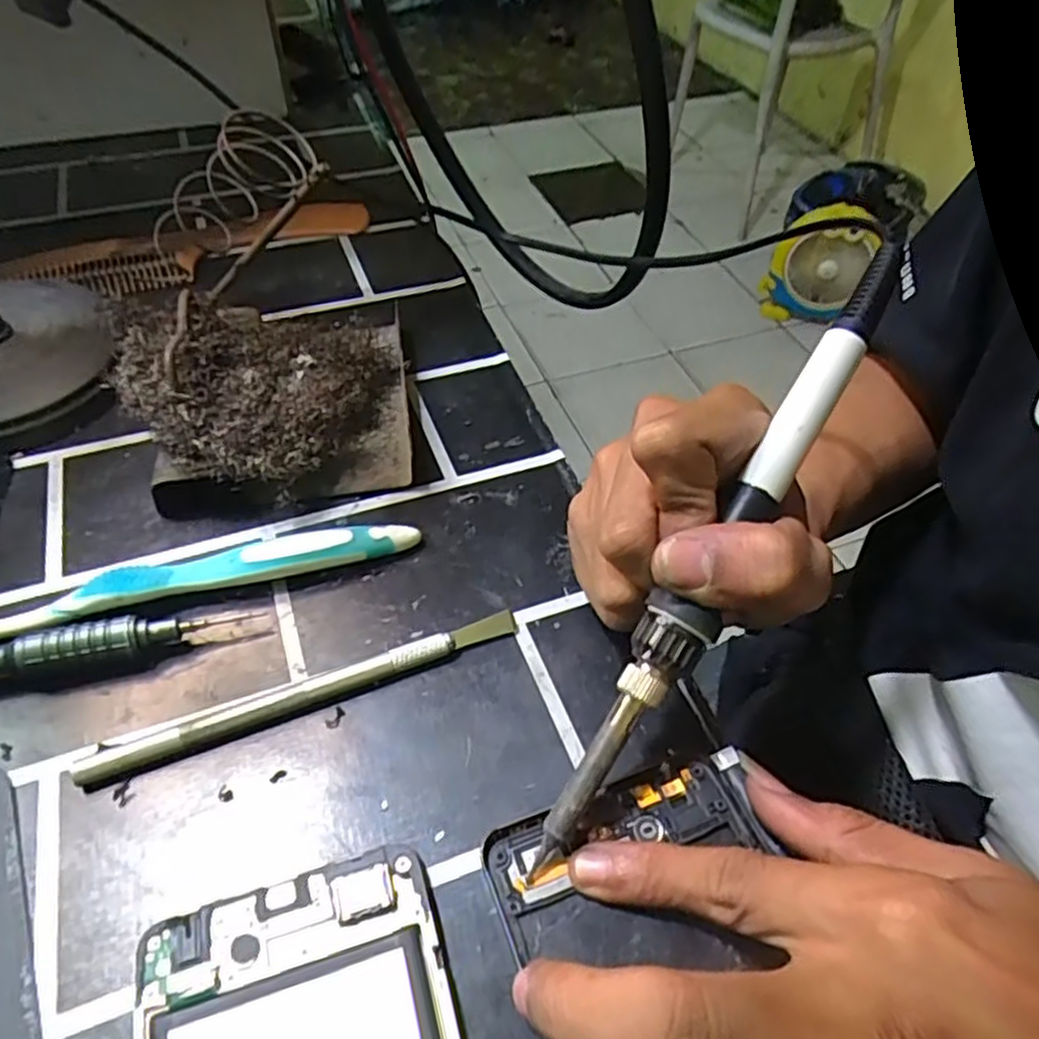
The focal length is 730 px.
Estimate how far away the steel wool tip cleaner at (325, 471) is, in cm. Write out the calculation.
Endpoints: (155, 458), (414, 458)
Physical span: about 10.6 cm
Span in pixels = 414 - 155 = 259 px
Depth = focal length * physical span / span in pixels = 730 * 10.6 / 259 = 29.9 cm
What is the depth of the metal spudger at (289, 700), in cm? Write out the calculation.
Endpoints: (71, 779), (514, 619)
Physical span: about 15.2 cm
Span in pixels = sqrt((514 - 71)^2 + (779 - 619)^2) = 471 px
Depth = focal length * physical span / span in pixels = 730 * 15.2 / 471 = 23.6 cm
